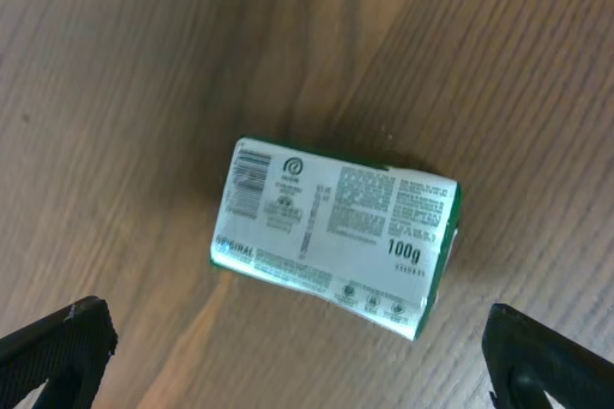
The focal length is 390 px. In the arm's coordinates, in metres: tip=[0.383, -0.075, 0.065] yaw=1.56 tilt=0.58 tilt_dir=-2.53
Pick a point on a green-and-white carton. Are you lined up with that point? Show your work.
Green-and-white carton: at (337, 227)
Going straight down, the gripper lands at: (339, 293)
Offset right in the picture ≈ -0.001 m
Offset up in the picture ≈ 0.024 m
Picture right, in the arm's axes = (cos(yaw), sin(yaw)) = (cos(1.56), sin(1.56)) = (0.011, 1.000)
Picture up, in the arm's axes = (-sin(yaw), cos(yaw)) = (-1.000, 0.011)
Move = offset right × picture right + offset up × picture up = -0.001 × (0.011, 1.000) + 0.024 × (-1.000, 0.011) = (-0.024, -0.001) m
Target = tip + move = (0.383, -0.075) + (-0.024, -0.001) = (0.359, -0.076) m
Distance to move = √((-0.024)² + (-0.001)²) = 0.024 m
Lined up (within 0.02 m)? 0.024 ≥ 0.02, so no
